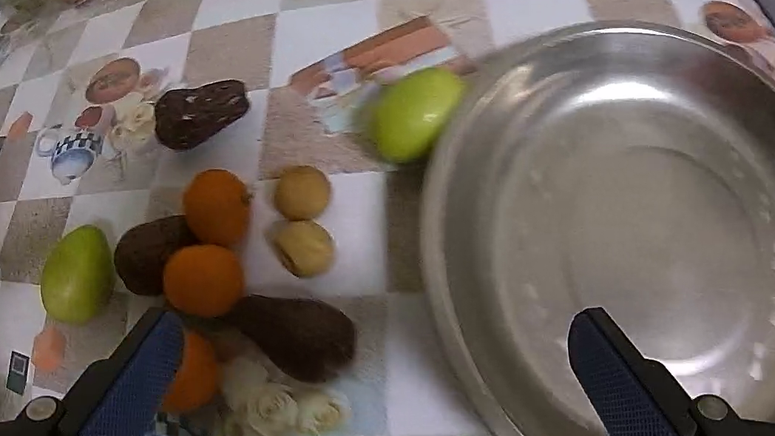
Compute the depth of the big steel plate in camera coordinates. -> Approx. 17.7 centimetres.
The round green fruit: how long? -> Approx. 5.0 centimetres.
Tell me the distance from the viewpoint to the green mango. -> Approx. 18.1 centimetres.
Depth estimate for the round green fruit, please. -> Approx. 19.4 centimetres.
